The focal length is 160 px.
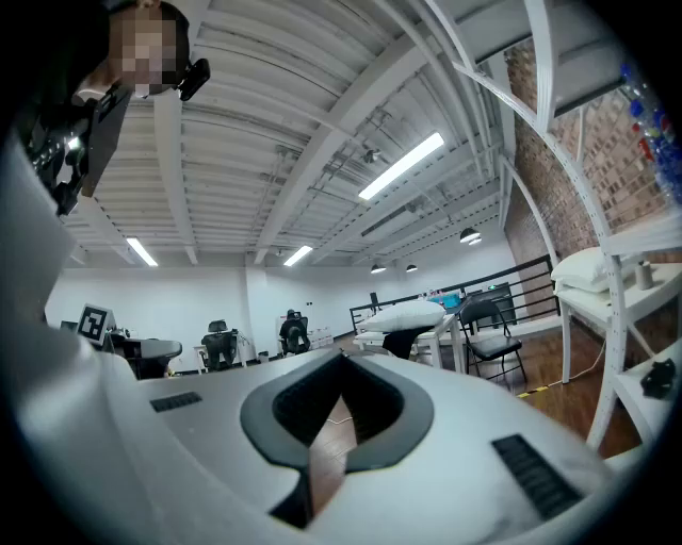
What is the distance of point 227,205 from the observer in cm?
228.1

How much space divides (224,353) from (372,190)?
3.63 meters

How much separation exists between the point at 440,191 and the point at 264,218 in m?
3.66

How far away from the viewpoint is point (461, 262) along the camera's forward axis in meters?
4.79

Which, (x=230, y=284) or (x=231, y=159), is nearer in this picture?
(x=231, y=159)

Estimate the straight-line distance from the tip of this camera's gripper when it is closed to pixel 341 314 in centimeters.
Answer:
579.8

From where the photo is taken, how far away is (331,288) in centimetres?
573.6

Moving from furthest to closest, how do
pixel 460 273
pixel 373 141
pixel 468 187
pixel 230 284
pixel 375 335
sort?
pixel 460 273
pixel 230 284
pixel 468 187
pixel 373 141
pixel 375 335

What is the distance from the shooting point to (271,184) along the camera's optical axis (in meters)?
2.13

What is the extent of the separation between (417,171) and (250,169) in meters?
2.70

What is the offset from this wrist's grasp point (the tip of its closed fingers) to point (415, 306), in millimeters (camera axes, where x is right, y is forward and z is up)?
(591, 1109, -248)

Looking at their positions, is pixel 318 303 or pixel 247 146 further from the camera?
pixel 318 303

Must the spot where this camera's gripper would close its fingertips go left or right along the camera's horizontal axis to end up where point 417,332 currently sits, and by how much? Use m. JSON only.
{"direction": "right", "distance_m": 0.568}

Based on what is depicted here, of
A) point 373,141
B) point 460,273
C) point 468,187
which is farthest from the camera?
point 460,273

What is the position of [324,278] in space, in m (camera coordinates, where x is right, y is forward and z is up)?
(-0.646, 5.700, -0.343)

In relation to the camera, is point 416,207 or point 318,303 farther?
point 318,303

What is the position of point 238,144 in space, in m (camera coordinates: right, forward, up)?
(-1.201, 1.379, 1.436)

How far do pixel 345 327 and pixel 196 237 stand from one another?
518.3cm

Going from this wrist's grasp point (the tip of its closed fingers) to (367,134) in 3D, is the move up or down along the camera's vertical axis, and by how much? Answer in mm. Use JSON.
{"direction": "up", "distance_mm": 1743}

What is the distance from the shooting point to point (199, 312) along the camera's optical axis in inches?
122.44

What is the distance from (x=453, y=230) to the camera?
4604 mm

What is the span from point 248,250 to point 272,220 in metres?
2.00

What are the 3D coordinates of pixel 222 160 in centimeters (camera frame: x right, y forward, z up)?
(-149.0, 148.7, 134.7)

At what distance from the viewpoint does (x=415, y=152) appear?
4.544 feet

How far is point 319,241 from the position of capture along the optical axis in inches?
178.78

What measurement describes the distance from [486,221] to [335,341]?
6.43 meters

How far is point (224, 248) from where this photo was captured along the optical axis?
359.6 centimetres
